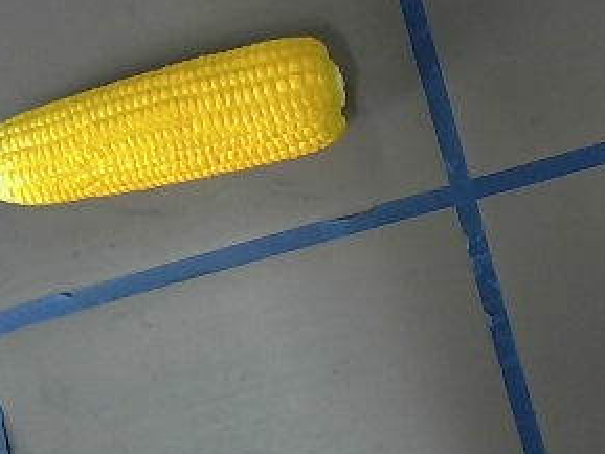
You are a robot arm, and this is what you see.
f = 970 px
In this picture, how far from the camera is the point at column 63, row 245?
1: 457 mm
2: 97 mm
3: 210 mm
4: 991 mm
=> 1
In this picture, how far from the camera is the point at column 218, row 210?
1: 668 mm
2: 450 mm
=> 2
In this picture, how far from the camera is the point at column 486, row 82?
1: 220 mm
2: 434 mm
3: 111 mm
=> 2
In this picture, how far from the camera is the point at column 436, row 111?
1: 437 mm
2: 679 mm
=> 1
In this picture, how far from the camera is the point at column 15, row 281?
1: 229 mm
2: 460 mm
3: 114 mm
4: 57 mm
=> 2
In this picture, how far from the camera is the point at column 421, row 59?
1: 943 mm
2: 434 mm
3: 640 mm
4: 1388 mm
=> 2
